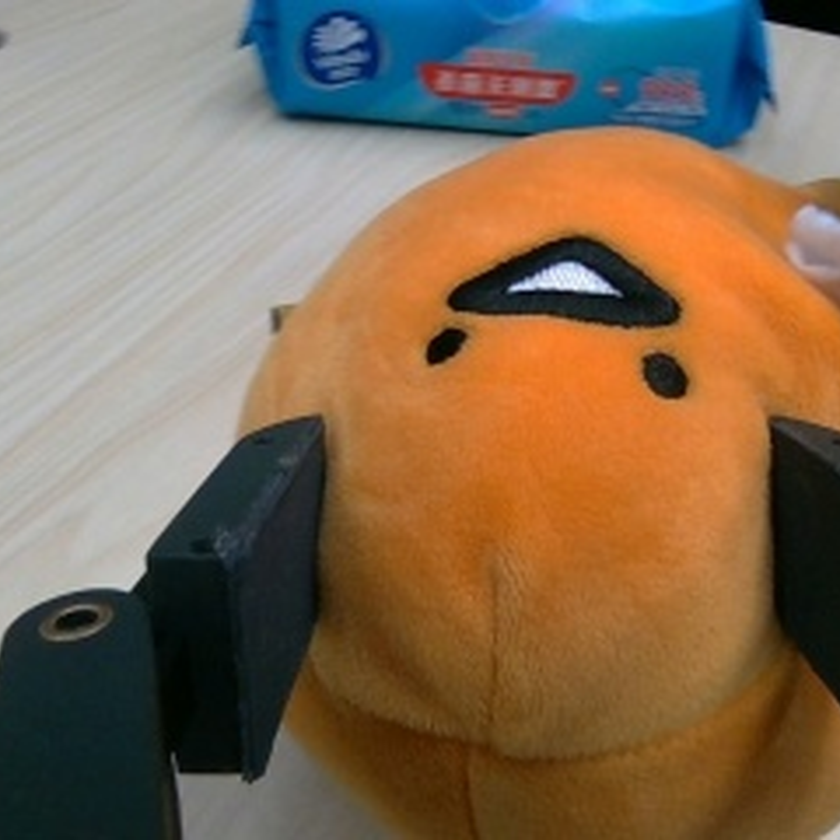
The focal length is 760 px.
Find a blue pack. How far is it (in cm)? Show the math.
Pixel: (484, 64)
Edge pixels: (264, 73), (768, 73)
Apparent size = 768 - 264 = 504 px
Actual size ≈ 20.2 cm
Depth = focal length × actual size / apparent size = 760 × 20.2 / 504 = 30.5 cm
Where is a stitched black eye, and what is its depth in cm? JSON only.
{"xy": [663, 376], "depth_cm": 8.9}
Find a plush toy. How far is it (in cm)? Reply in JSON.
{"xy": [554, 341], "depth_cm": 9.1}
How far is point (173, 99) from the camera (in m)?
0.332
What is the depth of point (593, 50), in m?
0.288
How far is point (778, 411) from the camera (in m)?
0.090
